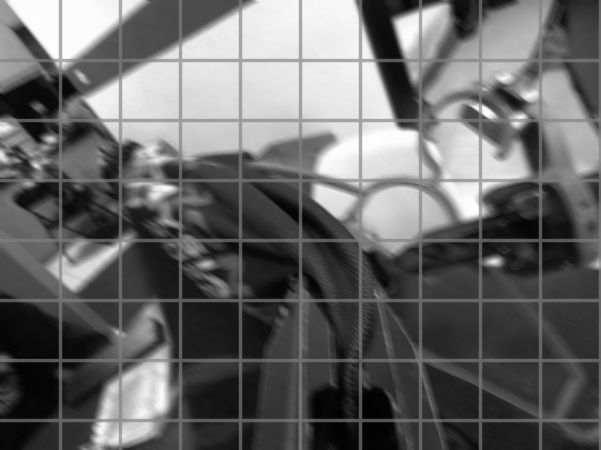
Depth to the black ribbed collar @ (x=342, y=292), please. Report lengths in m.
0.080

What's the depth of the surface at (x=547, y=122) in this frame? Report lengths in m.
0.202

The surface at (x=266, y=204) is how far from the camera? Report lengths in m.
0.102

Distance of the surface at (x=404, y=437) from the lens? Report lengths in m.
0.060

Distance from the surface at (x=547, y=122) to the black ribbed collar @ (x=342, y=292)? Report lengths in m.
0.184

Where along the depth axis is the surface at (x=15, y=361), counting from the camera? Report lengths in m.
0.753

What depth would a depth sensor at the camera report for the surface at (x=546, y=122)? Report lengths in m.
0.202

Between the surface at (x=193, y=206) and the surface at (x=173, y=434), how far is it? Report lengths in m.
0.475

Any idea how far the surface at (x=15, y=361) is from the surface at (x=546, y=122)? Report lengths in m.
0.947

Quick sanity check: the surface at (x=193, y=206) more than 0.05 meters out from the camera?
Yes.

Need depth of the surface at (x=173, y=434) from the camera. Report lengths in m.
0.485

